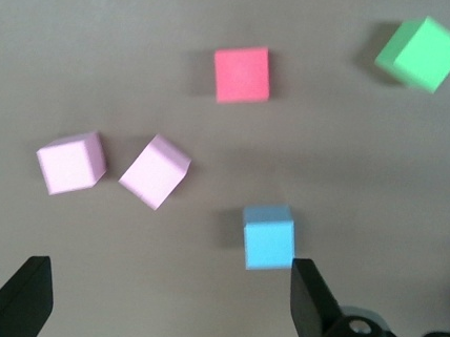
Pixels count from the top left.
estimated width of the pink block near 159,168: 82 millimeters
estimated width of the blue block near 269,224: 61 millimeters
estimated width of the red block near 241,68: 62 millimeters
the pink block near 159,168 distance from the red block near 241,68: 159 millimeters
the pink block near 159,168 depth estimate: 510 millimeters
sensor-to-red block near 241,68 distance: 482 millimeters
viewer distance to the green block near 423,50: 462 millimeters
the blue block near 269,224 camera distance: 517 millimeters
